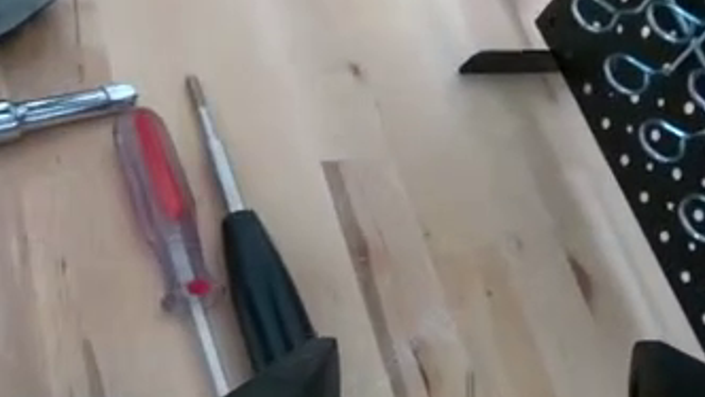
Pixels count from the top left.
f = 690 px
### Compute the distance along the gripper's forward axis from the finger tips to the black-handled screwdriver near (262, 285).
0.162 m

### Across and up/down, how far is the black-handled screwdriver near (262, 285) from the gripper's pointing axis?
left: 0.077 m, down: 0.058 m

